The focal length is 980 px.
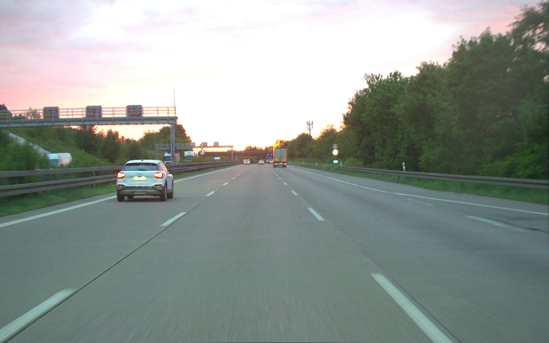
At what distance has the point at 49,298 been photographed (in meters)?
10.8

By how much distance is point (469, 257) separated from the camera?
1543cm

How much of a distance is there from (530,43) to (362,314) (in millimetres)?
42511

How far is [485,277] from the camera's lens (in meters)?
12.9

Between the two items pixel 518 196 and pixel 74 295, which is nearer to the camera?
pixel 74 295

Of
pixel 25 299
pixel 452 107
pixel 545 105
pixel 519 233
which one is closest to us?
pixel 25 299

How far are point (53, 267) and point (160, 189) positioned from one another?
61.1 ft

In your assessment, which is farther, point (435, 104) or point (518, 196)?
point (435, 104)

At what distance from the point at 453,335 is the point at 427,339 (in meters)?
0.34

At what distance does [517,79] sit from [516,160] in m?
7.07

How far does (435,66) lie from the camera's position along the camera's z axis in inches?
3139

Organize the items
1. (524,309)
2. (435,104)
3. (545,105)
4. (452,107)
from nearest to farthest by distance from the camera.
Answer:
(524,309)
(545,105)
(452,107)
(435,104)

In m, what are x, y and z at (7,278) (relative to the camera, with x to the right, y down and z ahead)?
(-3.43, 1.42, 12.69)

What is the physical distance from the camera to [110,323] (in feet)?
30.3

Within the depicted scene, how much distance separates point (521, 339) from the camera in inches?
331

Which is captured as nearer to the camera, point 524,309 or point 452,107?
point 524,309

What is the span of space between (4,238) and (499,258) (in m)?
9.40

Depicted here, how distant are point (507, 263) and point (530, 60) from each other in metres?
45.6

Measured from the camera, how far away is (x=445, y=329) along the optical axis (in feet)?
29.4

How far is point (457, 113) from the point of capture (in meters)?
71.4

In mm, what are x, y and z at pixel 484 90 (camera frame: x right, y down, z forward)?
(12336, -4512, 57065)

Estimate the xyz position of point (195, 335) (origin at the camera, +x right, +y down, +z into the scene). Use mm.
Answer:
(-680, 1469, 8660)

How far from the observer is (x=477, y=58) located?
57.6 m
